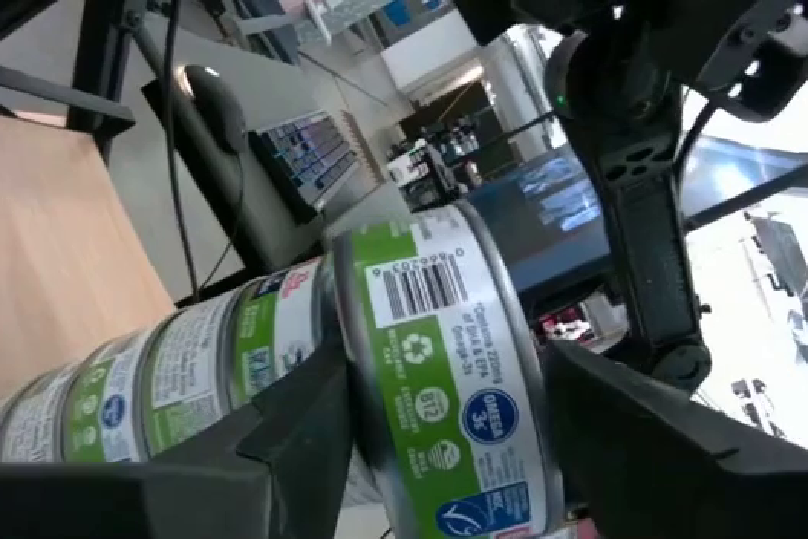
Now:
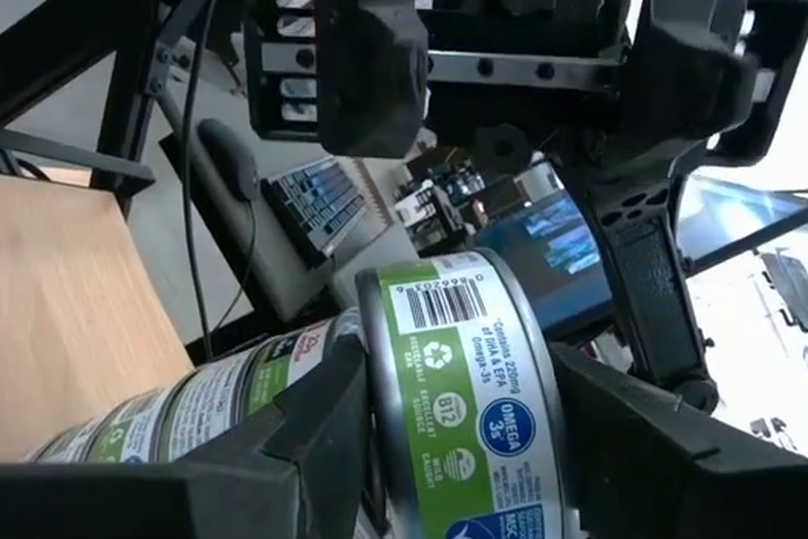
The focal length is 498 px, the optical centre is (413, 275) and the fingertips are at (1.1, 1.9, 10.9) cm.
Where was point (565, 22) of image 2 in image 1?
out of view
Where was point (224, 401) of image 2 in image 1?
[209, 338]
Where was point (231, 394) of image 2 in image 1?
[217, 331]
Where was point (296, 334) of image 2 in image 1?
[283, 272]
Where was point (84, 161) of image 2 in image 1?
[60, 97]
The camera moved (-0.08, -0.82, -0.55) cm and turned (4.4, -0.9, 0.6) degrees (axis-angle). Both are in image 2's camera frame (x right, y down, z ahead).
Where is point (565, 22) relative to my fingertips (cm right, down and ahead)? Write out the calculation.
Same point in image 1: out of view, so can't triangulate
Estimated depth: about 17.7 cm
Right of the camera = (x - centre x) * depth / focal length = (565 - 413) * 17.7 / 498 = 5.4 cm
Down from the camera = (y - centre y) * depth / focal length = (22 - 275) * 17.7 / 498 = -9.0 cm
From the fingertips = (right, down, depth) - fingertips = (5.4, -9.0, 17.7) - (1.1, 1.9, 10.9) = (4.3, -10.9, 6.8) cm
If I closed now, would that point be between the fingertips? no
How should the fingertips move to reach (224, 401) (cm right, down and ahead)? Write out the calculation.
Same point in image 1: (209, 338)
Lens distortion: small
Without the rotation = (209, 338) rotated by (-4.4, 0.9, -0.6) degrees = (216, 379)
Parallax in y = 379 - 401 = -22 px
Pixels from centre = 379 - 275 = 104 px
Depth = (focal length * move down - pixels from centre * move ahead) / parallax = (498 * (-0.82) - 104 * (-0.55)) / (-22) = (-408.36 - (-57.2)) / (-22) = -351.16 / (-22) = 16.0 cm
Right of the camera = (x - centre x) * depth / focal length = (224 - 413) * 16.0 / 498 = -6.1 cm
Down from the camera = (y - centre y) * depth / focal length = (401 - 275) * 16.0 / 498 = 4.0 cm
From the fingertips = (right, down, depth) - fingertips = (-6.1, 4.0, 16.0) - (1.1, 1.9, 10.9) = (-7.2, 2.1, 5.1) cm
If I closed now, would that point be between the fingertips? no
